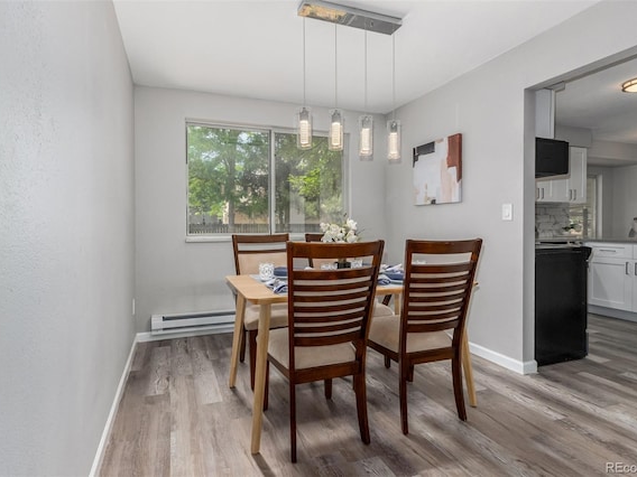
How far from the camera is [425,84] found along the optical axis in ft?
12.2

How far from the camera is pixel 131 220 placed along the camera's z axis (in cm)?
342

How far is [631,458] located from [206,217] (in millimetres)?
3676

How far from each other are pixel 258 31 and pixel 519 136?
2028mm

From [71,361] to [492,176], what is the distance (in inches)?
119

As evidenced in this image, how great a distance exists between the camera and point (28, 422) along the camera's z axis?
90cm

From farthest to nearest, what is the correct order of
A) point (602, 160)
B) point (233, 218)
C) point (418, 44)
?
1. point (602, 160)
2. point (233, 218)
3. point (418, 44)

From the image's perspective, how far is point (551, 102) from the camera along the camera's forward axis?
2.95 meters

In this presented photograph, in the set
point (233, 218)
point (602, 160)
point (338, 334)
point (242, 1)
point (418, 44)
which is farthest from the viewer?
point (602, 160)

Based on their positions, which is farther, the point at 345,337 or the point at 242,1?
the point at 242,1

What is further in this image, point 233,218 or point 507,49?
point 233,218

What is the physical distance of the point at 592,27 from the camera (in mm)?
2399

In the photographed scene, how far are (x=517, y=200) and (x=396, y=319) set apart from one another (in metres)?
1.39

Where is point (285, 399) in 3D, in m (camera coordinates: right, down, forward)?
(-0.21, 1.02, 2.48)

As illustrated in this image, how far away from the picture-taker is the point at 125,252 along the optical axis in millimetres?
2897

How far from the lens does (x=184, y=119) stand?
3.87m

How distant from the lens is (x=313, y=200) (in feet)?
14.7

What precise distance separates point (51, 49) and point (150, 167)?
9.14 feet

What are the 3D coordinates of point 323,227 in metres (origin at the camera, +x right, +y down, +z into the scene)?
(0.03, -0.07, 2.42)

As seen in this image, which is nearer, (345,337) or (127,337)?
(345,337)

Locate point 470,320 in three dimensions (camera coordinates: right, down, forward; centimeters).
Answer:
(135, 73, 346)

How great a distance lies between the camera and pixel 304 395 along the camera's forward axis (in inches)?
99.7

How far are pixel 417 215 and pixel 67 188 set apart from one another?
3.39m
